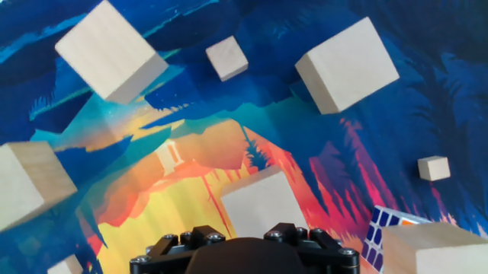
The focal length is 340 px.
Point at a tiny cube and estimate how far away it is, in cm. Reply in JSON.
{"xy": [226, 55], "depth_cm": 31.9}
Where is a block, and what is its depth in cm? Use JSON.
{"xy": [104, 49], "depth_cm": 28.6}
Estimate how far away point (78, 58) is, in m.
0.286
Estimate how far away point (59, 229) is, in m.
0.349
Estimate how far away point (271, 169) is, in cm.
33.0
